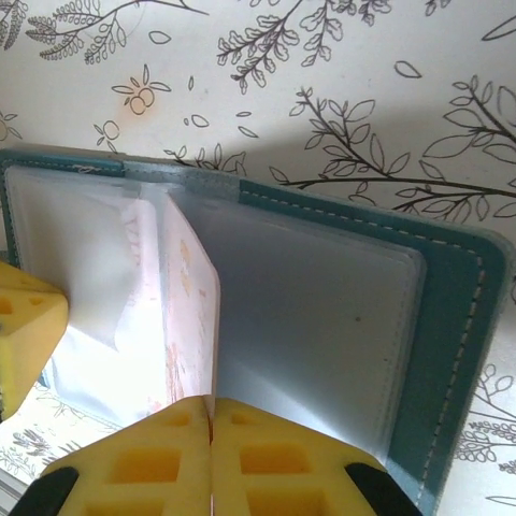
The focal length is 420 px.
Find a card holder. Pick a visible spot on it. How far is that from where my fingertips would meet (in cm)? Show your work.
Where the fingertips would meet: at (210, 417), depth ≈ 9.3 cm
Card holder: at (356, 316), depth ≈ 10.4 cm
Ahead = object depth − fingertip depth = 10.4 − 9.3 = 1.1 cm
Right of the fingertips ≈ 3.6 cm
Down from the fingertips ≈ -2.1 cm
Total distance = √(ahead² + right² + down²) = √(1.1² + 3.6² + (-2.1)²) = 4.3 cm
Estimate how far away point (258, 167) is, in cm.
10.8
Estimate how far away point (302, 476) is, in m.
0.060
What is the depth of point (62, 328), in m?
0.149
